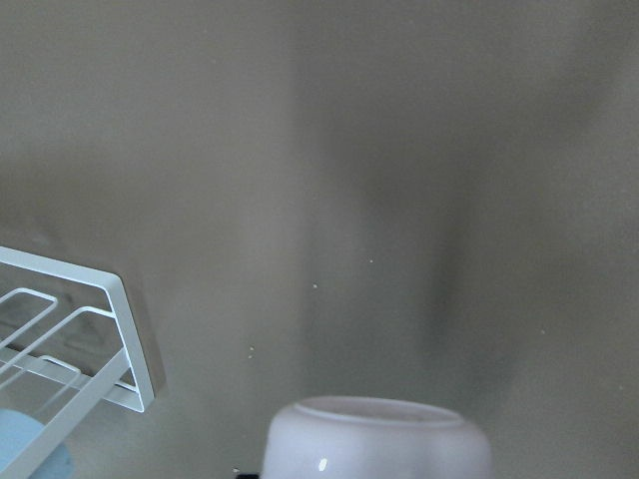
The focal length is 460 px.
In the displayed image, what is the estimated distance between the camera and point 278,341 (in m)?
0.294

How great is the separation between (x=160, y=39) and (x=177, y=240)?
0.375 feet

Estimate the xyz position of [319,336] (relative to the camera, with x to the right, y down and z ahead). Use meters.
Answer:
(0.000, 0.060, 0.278)

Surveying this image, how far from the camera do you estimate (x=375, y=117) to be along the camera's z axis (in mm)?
196

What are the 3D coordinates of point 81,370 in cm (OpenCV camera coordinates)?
(-20.8, 11.5, 40.1)

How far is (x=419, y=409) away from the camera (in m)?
0.119

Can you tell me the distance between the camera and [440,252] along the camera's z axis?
22.0 cm

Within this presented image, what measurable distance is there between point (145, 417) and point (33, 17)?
12.68 inches

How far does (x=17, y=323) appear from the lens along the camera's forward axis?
398 mm

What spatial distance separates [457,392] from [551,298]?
83 millimetres

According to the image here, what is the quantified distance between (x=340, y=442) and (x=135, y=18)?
20.3cm

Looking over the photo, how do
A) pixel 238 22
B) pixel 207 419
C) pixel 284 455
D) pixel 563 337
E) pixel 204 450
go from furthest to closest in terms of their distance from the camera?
pixel 204 450
pixel 207 419
pixel 563 337
pixel 238 22
pixel 284 455

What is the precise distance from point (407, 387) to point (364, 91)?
0.574ft

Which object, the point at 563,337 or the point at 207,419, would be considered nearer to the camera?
the point at 563,337

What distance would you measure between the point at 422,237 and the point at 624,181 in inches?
3.27

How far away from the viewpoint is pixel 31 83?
252 millimetres

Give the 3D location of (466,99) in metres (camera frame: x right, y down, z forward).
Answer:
(0.057, -0.054, 0.180)

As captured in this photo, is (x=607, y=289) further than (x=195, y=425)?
No

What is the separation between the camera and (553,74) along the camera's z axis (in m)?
0.166

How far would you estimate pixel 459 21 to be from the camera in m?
0.167

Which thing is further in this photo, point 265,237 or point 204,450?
point 204,450

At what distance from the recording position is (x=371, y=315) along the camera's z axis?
25.5 centimetres

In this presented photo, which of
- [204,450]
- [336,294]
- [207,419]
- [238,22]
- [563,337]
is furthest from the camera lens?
[204,450]
